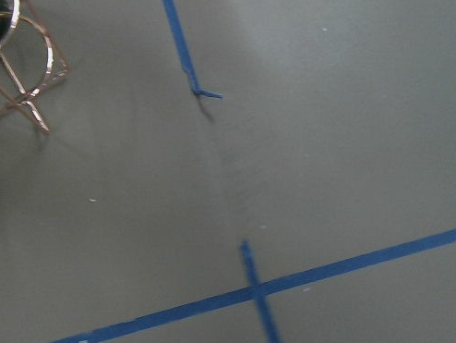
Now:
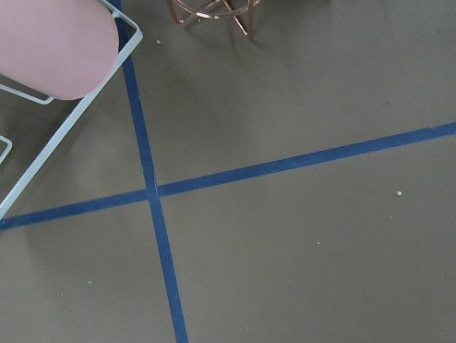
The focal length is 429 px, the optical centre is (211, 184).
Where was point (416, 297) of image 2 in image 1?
out of view
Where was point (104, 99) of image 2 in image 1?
out of view
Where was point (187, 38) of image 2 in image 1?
out of view
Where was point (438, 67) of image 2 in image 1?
[50, 276]
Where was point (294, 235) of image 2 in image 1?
out of view
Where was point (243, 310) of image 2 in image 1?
out of view
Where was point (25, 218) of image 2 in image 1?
out of view
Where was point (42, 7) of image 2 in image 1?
out of view
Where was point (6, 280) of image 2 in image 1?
out of view
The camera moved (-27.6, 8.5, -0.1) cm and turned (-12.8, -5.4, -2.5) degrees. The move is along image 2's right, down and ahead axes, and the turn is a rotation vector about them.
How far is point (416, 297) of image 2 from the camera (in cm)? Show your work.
Same point in image 1: out of view, so can't triangulate
Depth by eye ≈ 33.8 cm
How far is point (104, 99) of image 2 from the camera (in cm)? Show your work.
Same point in image 1: out of view, so can't triangulate
Depth by eye ≈ 36.8 cm
